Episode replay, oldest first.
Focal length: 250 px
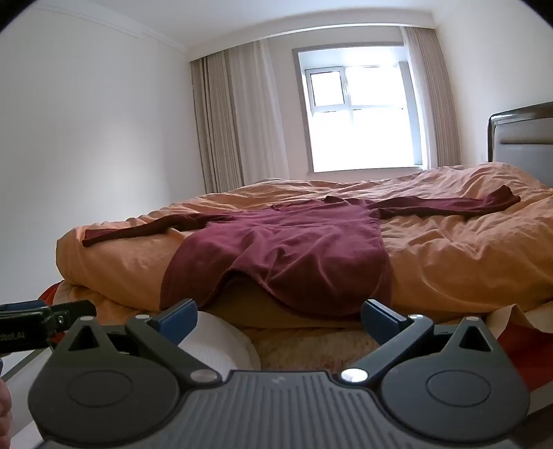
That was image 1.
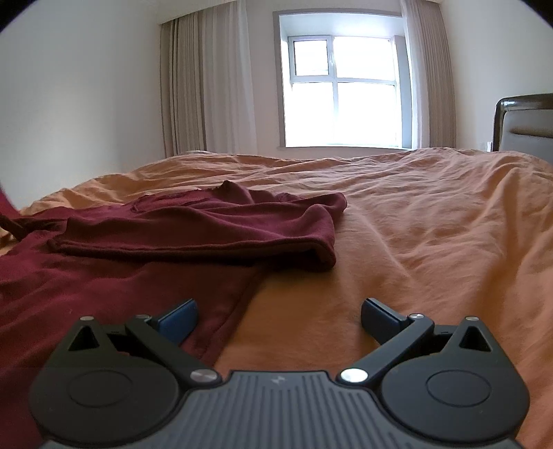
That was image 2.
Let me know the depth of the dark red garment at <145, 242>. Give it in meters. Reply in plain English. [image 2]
The camera is 0.23 metres from the dark red garment at <145, 242>.
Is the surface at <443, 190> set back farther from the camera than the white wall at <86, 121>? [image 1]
nope
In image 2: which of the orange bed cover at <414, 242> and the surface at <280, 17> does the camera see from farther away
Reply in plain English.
The surface at <280, 17> is the more distant one.
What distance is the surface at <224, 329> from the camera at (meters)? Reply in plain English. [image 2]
0.13 metres from the camera.
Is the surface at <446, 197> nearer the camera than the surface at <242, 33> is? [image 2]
yep
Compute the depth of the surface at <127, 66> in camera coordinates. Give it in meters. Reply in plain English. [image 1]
It's roughly 1.78 metres from the lens.
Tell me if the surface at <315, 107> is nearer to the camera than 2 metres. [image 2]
nope
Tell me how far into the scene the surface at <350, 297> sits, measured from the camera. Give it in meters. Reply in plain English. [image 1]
Close to 0.30 metres.
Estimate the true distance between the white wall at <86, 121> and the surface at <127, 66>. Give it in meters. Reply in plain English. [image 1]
Straight line: 0.82 metres.
